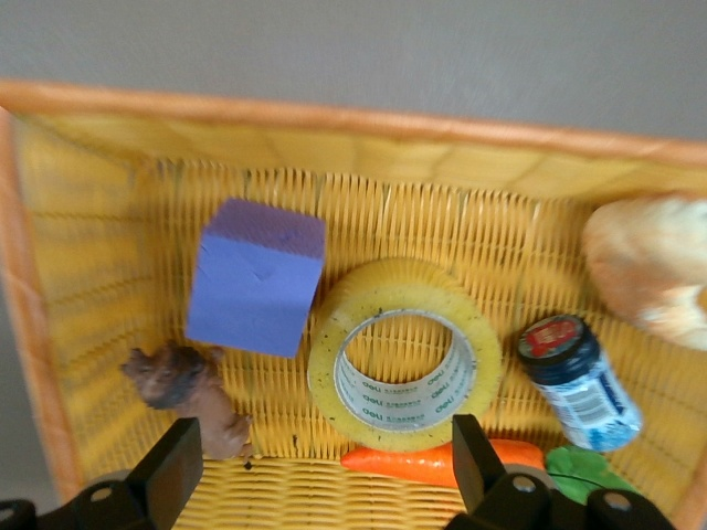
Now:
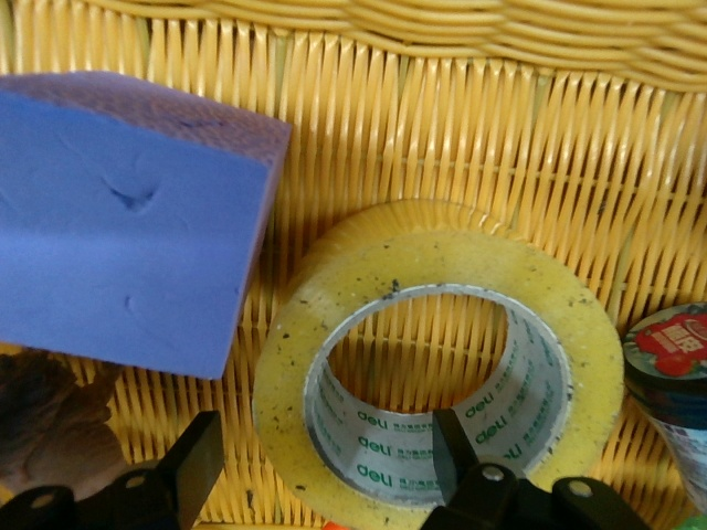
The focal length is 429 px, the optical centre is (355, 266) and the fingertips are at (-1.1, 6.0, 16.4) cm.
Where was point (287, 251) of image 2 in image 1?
[321, 288]
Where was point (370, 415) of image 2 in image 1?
[370, 384]
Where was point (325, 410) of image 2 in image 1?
[344, 378]
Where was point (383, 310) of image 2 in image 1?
[377, 321]
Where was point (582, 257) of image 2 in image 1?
[495, 289]
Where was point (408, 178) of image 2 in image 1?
[390, 246]
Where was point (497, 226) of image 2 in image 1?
[441, 273]
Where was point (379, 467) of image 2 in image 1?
[375, 410]
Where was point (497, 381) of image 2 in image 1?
[446, 362]
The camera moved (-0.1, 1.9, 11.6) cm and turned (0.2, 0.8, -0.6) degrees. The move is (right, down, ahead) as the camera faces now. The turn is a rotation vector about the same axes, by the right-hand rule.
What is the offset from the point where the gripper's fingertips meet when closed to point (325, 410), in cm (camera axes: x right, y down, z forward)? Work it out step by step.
Match in image 1: (344, 378)
Lens distortion: small, but the point shifts too little to triangulate reliably
Estimated depth ≈ 15.2 cm
Right of the camera = (x − centre x) × depth ÷ focal length = (325 − 355) × 15.2 ÷ 429 = -1.1 cm
Down from the camera = (y − centre y) × depth ÷ focal length = (410 − 266) × 15.2 ÷ 429 = 5.1 cm
From the fingertips = (right, down, depth) − fingertips = (-1.1, 5.1, 15.2) − (-1.1, 6.0, 16.4) = (0.0, -0.9, -1.2) cm
Would the fingertips close on that exact spot? yes
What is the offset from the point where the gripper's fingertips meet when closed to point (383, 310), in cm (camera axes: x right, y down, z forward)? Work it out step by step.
Match in image 1: (377, 321)
Lens distortion: small
Corrected for the turn = (377, 321) rotated by (-0.2, -0.8, 0.6) degrees = (370, 323)
Shift in x = 370 − 383 = -13 px
Pixels from centre = 370 − 355 = 15 px
Depth = (focal length × move right − pixels from centre × move ahead) ÷ shift = (429 × (-0.1) − 15 × 11.6) ÷ (-13) = (-42.9 − 174) ÷ (-13) = -216.9 ÷ (-13) = 16.7 cm
Right of the camera = (x − centre x) × depth ÷ focal length = (383 − 355) × 16.7 ÷ 429 = 1.1 cm
Down from the camera = (y − centre y) × depth ÷ focal length = (310 − 266) × 16.7 ÷ 429 = 1.7 cm
From the fingertips = (right, down, depth) − fingertips = (1.1, 1.7, 16.7) − (-1.1, 6.0, 16.4) = (2.2, -4.3, 0.3) cm
Would the fingertips close on that exact spot? no
